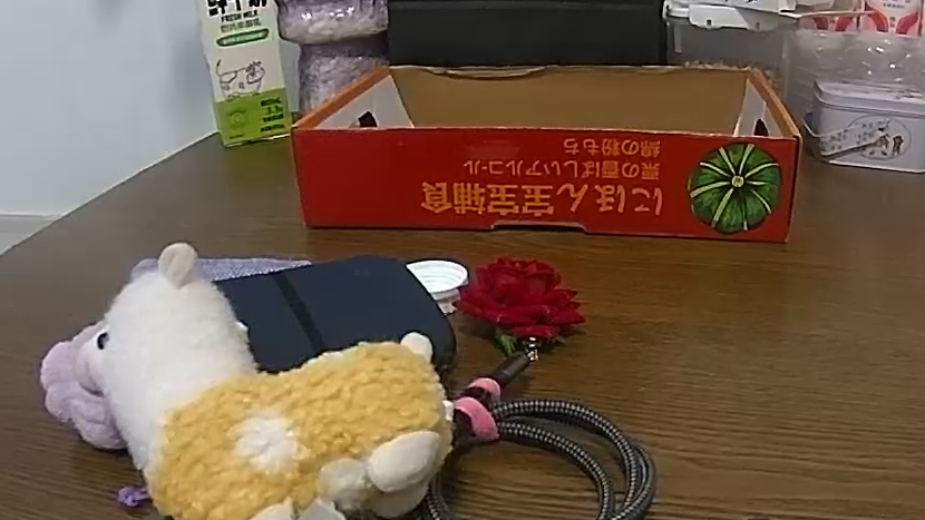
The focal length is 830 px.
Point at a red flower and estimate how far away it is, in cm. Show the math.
Position in the image: (518, 296)
Edges: (477, 269), (569, 330)
Size in pixels = √((569 − 477)² + (330 − 269)²) = 110 px
Physical size ≈ 5.3 cm
Distance = focal length × physical size / size in pixels = 830 × 5.3 / 110 = 40.0 cm
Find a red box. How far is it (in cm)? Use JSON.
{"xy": [605, 150], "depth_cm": 48.7}
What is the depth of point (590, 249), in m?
0.496
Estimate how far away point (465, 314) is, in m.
0.429
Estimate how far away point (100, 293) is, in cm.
48.8
